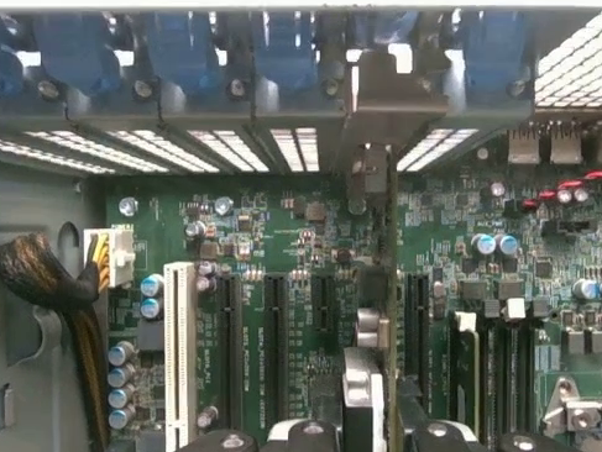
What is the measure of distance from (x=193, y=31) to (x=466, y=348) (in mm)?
155

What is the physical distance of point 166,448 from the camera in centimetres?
20.4

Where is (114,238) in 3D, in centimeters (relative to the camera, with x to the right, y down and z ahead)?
(-7.3, 0.5, 19.8)

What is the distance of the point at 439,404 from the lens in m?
0.21

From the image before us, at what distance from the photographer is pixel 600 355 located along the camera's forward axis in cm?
20.7

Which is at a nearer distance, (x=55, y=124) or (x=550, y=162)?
(x=55, y=124)

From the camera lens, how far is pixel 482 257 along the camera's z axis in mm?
210

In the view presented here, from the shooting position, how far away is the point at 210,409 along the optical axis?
0.698 ft

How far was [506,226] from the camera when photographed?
8.27 inches

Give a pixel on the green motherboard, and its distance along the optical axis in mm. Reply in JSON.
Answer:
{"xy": [301, 241], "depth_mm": 215}

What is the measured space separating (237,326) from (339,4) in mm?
168

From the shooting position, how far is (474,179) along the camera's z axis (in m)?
0.21

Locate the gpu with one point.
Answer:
(371, 301)

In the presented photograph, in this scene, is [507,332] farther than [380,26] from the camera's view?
Yes

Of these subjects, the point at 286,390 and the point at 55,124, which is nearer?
the point at 55,124

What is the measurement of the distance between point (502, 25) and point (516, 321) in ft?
0.46

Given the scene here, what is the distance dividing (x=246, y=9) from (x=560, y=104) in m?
0.15

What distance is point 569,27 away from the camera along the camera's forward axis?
0.10 metres

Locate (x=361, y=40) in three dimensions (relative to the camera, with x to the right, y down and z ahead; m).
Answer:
(0.013, -0.039, 0.102)
